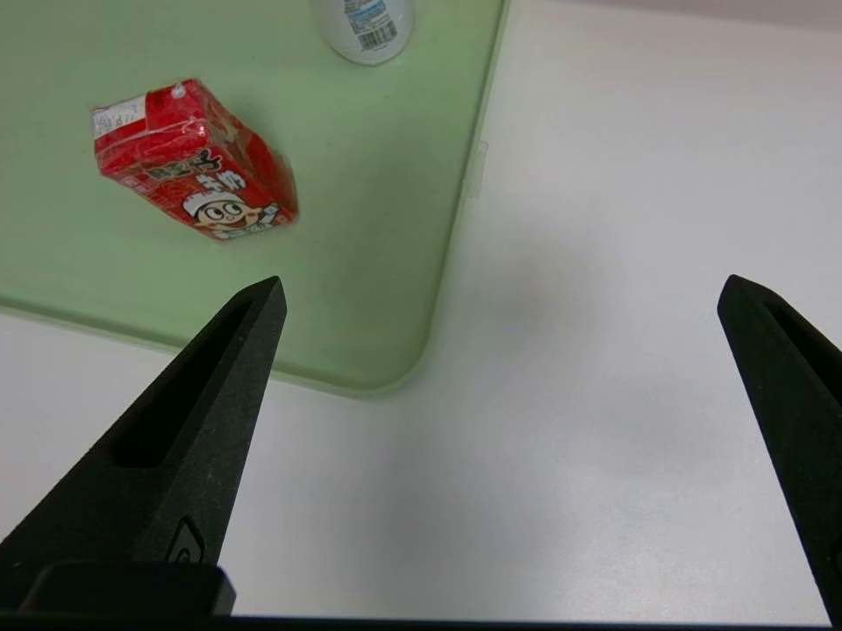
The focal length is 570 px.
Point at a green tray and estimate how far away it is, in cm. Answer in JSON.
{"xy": [19, 235], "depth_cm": 31.9}
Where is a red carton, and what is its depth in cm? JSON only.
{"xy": [179, 150], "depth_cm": 21.9}
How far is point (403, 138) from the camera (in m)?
0.300
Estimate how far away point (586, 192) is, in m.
0.286
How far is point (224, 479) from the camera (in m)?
0.093
